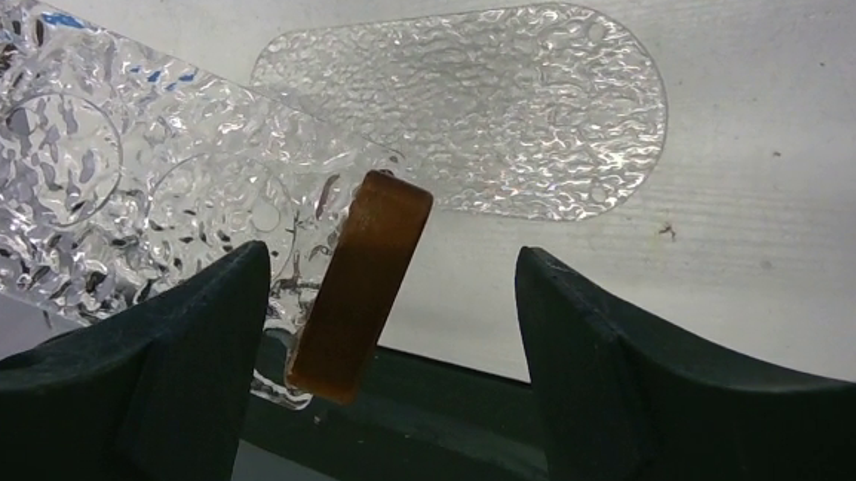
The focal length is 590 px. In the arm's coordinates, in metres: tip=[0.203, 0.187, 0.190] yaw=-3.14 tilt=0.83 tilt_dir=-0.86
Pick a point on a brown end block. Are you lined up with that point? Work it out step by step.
Brown end block: pixel (390, 211)
Going straight down, the gripper lands at: (390, 254)
Offset right in the picture: about -0.001 m
Offset up in the picture: about 0.012 m
Picture right, in the arm's axes = (cos(yaw), sin(yaw)) = (cos(-3.14), sin(-3.14)) = (-1.000, -0.002)
Picture up, in the arm's axes = (-sin(yaw), cos(yaw)) = (0.002, -1.000)
Move = offset right * picture right + offset up * picture up = -0.001 * (-1.000, -0.002) + 0.012 * (0.002, -1.000) = (0.001, -0.012) m
Goal = tip + move = (0.203, 0.187) + (0.001, -0.012) = (0.204, 0.175) m
Length of the move = sqrt(0.001^2 + (-0.012)^2) = 0.012 m
Lined up (within 0.02 m)? 0.012 < 0.02, so yes
